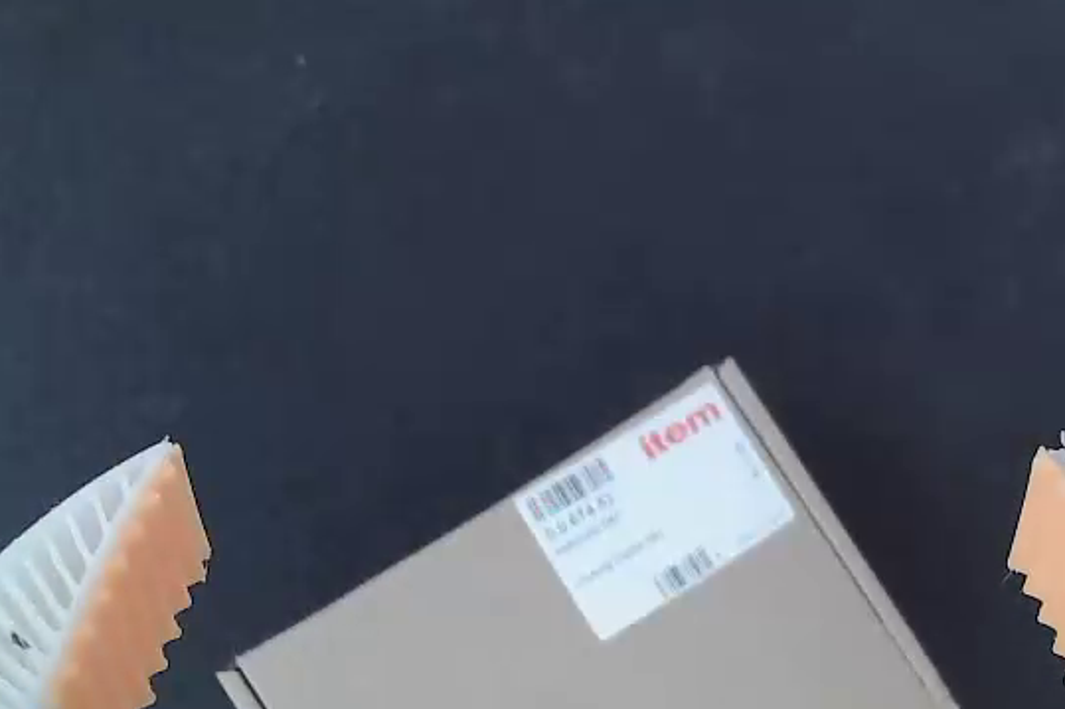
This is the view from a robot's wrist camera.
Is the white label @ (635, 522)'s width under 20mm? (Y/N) N
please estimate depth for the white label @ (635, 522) 27.7cm
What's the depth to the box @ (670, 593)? 27.2cm
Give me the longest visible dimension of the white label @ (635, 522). 6.3cm
